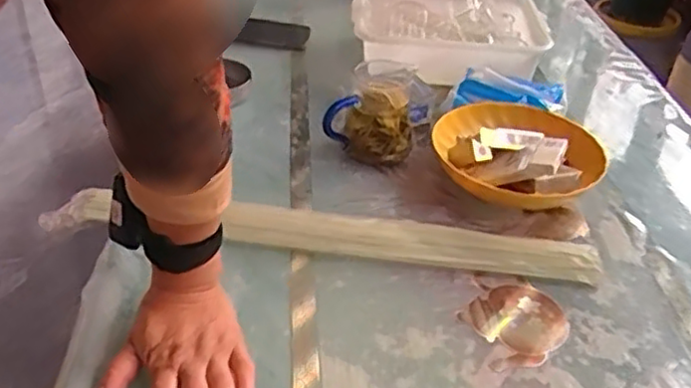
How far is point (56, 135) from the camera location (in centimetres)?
163.2

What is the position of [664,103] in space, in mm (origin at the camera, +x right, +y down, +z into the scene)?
(469, -132, 1012)

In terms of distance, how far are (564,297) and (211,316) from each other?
33.9cm

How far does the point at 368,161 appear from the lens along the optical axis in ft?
2.72

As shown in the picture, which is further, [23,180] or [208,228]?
[23,180]

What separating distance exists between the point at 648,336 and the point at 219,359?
1.264 feet

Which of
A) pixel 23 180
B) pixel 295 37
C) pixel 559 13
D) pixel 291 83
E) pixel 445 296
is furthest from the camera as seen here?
pixel 23 180

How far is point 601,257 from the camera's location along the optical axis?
2.327 ft

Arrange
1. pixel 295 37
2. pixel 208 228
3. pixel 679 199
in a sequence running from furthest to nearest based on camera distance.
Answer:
pixel 295 37, pixel 679 199, pixel 208 228

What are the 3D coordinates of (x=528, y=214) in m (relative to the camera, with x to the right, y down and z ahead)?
(0.207, 0.023, 0.779)

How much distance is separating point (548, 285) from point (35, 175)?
1307 millimetres

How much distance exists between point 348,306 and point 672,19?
83.91 inches

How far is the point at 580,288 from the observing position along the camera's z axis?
67.8 cm

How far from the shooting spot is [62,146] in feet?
5.32

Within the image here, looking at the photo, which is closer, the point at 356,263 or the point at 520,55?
the point at 356,263

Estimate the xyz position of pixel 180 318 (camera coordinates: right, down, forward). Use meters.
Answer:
(-0.135, 0.102, 0.563)

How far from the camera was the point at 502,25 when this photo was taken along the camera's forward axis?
1.08 metres

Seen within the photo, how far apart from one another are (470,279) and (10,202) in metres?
1.26

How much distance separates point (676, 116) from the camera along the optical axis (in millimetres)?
984

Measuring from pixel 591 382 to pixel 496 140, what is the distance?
0.28m

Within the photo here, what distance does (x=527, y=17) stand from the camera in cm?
107.8

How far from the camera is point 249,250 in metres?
0.69

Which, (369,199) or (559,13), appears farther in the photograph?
(559,13)
